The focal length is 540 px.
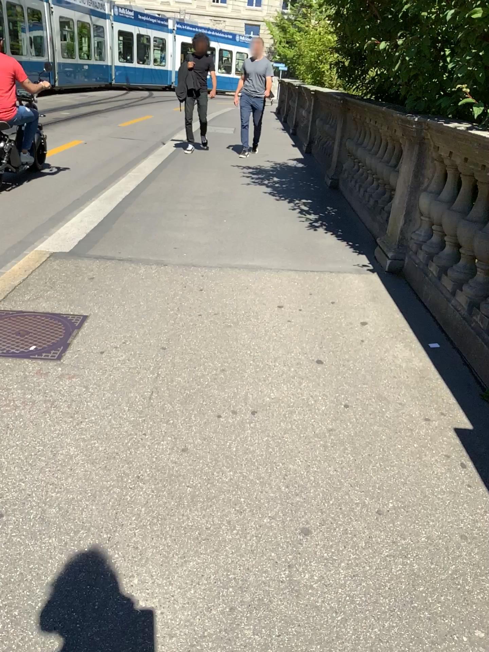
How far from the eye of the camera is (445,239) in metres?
3.39

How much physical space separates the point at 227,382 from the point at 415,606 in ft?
4.06

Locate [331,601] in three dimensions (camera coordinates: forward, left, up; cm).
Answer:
(147, -23, -75)

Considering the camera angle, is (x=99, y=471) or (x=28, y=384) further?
(x=28, y=384)

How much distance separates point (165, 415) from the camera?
2205mm

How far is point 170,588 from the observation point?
1479 mm

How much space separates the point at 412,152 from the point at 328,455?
8.59 feet

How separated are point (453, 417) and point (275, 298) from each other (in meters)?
1.42

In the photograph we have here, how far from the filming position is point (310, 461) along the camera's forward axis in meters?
2.01

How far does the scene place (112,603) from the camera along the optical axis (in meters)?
1.43

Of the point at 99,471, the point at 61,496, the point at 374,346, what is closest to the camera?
the point at 61,496

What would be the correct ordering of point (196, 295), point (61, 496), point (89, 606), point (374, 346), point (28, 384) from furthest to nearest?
point (196, 295) > point (374, 346) > point (28, 384) > point (61, 496) > point (89, 606)

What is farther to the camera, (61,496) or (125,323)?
(125,323)

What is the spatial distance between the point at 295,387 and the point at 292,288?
4.01 feet

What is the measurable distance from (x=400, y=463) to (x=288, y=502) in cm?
49

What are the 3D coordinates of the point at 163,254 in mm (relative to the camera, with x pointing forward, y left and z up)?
(3965, 603, 507)

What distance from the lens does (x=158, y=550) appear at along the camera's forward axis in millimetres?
1593

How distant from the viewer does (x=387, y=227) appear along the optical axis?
424 centimetres

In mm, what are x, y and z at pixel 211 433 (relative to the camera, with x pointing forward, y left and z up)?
(2119, 133, -425)

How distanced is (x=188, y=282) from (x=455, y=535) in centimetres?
230

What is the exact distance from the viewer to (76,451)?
1970 mm

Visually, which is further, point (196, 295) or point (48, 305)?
point (196, 295)

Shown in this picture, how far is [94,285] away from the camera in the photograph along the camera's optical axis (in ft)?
11.1
